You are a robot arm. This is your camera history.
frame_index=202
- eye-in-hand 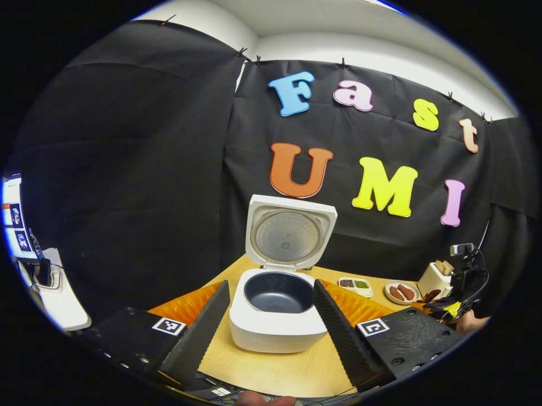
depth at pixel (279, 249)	18.8 inches
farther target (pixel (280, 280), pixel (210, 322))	Pixel (280, 280)
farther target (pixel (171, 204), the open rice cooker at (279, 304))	Pixel (171, 204)
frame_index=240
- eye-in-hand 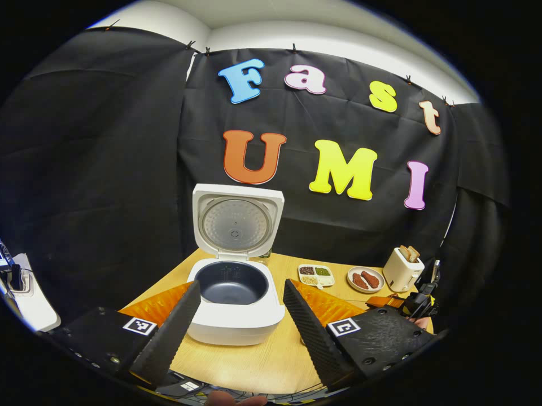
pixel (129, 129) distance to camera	19.6 inches
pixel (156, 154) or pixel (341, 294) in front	Pixel (341, 294)
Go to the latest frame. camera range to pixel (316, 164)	32.0 inches
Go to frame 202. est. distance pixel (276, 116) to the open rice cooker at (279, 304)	37.5 inches
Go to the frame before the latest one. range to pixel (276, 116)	33.9 inches
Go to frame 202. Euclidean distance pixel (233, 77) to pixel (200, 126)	17.4 inches
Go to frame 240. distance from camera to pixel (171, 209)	32.2 inches
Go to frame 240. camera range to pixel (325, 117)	29.8 inches
